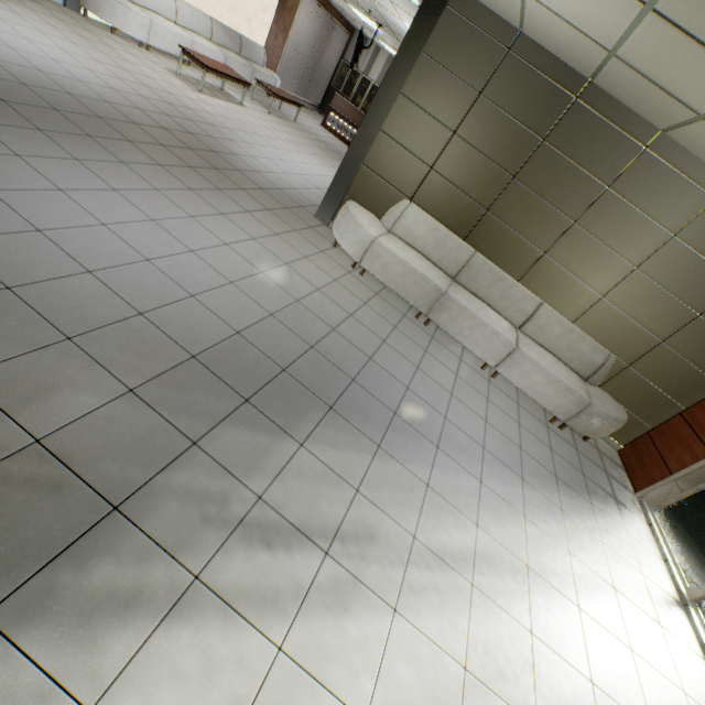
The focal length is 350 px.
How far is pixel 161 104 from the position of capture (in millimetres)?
5922

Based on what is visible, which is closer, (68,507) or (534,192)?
(68,507)

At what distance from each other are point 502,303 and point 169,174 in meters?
4.75

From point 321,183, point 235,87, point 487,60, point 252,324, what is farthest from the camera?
point 235,87

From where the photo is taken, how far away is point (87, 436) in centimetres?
181

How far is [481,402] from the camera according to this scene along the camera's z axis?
172 inches

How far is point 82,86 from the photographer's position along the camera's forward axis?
15.6 feet

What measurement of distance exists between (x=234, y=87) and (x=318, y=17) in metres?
5.35

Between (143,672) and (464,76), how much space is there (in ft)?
20.1

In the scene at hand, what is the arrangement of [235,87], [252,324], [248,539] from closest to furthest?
[248,539], [252,324], [235,87]

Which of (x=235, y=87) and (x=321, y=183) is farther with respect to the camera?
(x=235, y=87)

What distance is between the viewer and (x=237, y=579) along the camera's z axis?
1715 millimetres

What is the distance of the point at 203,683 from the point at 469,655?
1.50 m

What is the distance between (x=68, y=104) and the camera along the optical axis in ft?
13.9

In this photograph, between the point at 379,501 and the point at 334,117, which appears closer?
the point at 379,501

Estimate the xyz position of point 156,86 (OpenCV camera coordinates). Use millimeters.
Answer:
(-3586, -4879, 6465)

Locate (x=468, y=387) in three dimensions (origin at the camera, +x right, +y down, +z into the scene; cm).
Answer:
(148, 44, 448)

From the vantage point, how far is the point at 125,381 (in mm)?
2129

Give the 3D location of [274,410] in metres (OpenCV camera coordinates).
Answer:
(-0.57, 0.42, 2.58)

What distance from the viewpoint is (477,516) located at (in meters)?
2.91

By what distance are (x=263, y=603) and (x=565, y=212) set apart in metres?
5.37

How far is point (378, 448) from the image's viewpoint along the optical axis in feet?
9.36

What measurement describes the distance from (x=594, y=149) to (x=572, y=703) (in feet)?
17.6
